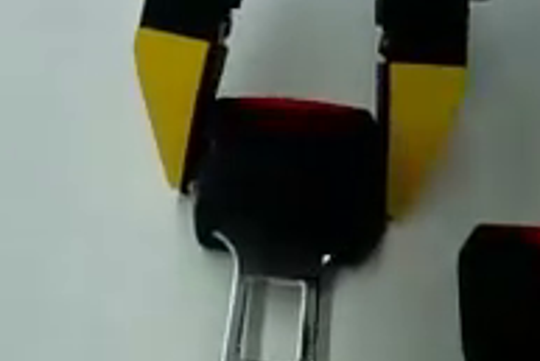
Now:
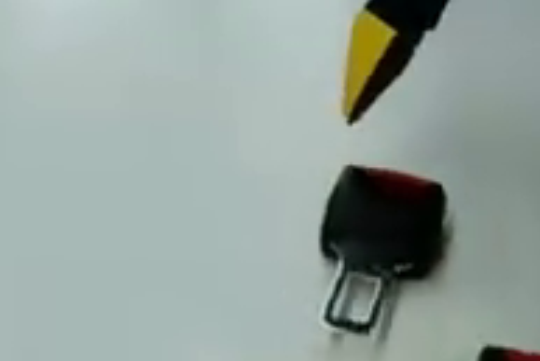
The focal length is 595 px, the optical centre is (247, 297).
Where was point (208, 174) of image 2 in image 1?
[61, 65]
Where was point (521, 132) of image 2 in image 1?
out of view
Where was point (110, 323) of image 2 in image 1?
out of view
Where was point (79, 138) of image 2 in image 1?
out of view
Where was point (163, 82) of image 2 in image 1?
out of view
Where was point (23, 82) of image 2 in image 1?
out of view
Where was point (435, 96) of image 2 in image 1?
out of view
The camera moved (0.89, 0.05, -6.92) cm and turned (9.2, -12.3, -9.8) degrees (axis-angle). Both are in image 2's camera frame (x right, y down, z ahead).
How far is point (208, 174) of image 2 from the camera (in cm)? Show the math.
Same point in image 1: (61, 65)
Lens distortion: too large to triangulate
Depth ~ 31.6 cm
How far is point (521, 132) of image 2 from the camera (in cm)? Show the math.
Same point in image 1: out of view, so can't triangulate
Depth ~ 32.4 cm
